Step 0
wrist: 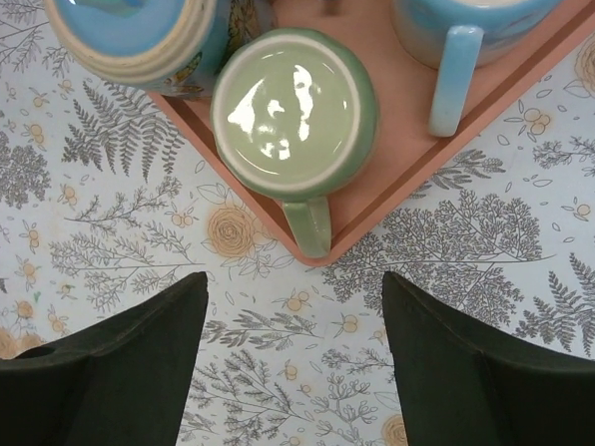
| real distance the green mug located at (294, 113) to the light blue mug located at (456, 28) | 7.9 centimetres |
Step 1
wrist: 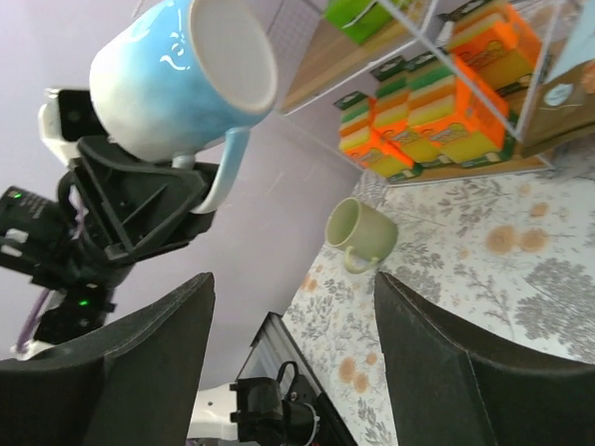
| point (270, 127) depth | 78.0 centimetres |
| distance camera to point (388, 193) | 71.7 centimetres |
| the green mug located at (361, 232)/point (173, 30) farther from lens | the green mug located at (361, 232) |
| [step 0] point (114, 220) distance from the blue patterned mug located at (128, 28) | 21.0 centimetres |
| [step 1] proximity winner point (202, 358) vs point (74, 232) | point (202, 358) |
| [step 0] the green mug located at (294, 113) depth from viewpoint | 18.2 centimetres |
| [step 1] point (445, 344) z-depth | 8.0 centimetres |
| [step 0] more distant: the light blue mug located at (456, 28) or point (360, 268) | point (360, 268) |
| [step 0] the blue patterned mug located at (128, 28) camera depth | 16.6 centimetres |
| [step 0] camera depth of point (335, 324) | 31.3 centimetres |
